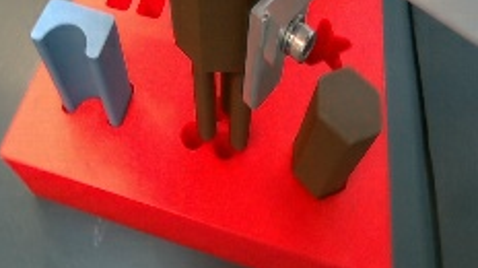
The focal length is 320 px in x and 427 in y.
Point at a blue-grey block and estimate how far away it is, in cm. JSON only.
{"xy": [79, 46], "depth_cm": 17.9}
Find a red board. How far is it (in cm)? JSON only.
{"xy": [248, 207], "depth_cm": 18.2}
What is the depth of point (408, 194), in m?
0.238
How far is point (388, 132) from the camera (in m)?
0.259
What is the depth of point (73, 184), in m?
0.192
